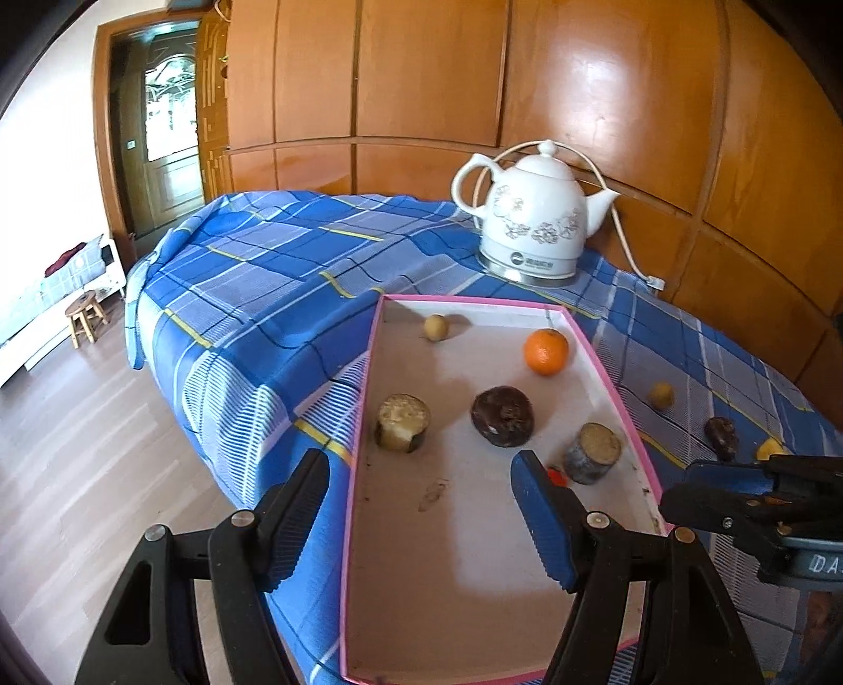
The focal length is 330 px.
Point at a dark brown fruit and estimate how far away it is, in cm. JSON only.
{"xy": [501, 412], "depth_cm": 20.7}
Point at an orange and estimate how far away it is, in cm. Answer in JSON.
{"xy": [546, 350], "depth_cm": 25.5}
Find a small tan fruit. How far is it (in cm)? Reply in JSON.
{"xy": [434, 324], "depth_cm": 28.7}
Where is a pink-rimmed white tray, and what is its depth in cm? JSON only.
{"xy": [449, 595], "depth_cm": 14.0}
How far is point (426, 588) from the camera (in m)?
0.14
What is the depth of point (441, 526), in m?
0.17
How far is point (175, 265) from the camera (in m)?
0.45
